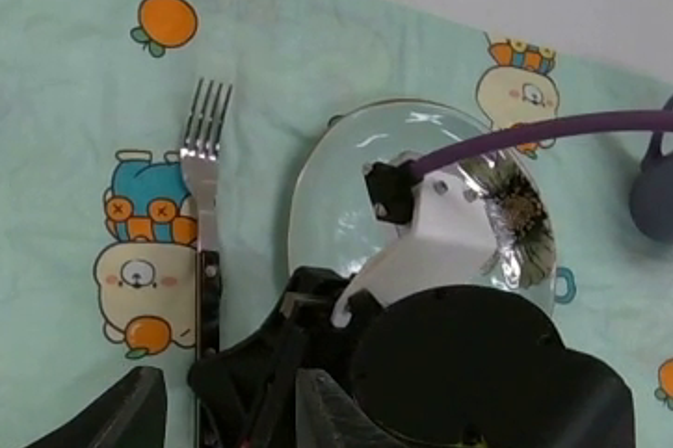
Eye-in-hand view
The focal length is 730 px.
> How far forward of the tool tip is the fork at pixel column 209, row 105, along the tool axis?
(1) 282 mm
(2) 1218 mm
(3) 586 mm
1
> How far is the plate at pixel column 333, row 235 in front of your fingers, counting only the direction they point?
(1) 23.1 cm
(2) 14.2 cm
1
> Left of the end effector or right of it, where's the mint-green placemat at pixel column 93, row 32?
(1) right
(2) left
2
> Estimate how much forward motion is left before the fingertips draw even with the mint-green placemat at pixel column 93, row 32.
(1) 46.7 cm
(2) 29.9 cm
2
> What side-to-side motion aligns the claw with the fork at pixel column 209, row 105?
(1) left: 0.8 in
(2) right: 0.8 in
1
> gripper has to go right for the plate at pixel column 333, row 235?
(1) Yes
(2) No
1
